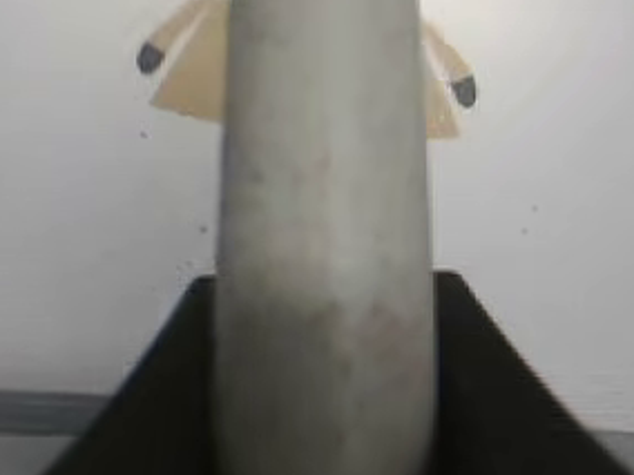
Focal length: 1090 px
What's the depth to the spot at <99, 110>? (Unit: centimetres) A rough figure will do. -> 22 cm
Depth order question: does the spot at <304, 152> come after the spot at <570, 219> going away from the camera? Answer yes or no. -> No
If you measured straight from the spot at <304, 152> to the spot at <188, 335> with a ruler, what would you get? (Unit: centimetres) A rough figure will do. -> 3 cm
Who's closer to the camera, the spot at <188, 335> or the spot at <606, 170>? -> The spot at <188, 335>
What's the range from the camera to the spot at <306, 190>? (Unit: centimetres) A rough figure will do. -> 9 cm
Range to the spot at <351, 288>? (Unit: centimetres) A rough figure will do. -> 9 cm
So how far is the spot at <306, 190> from the spot at <606, 170>? (Unit: centimetres) A rough figure will do. -> 15 cm
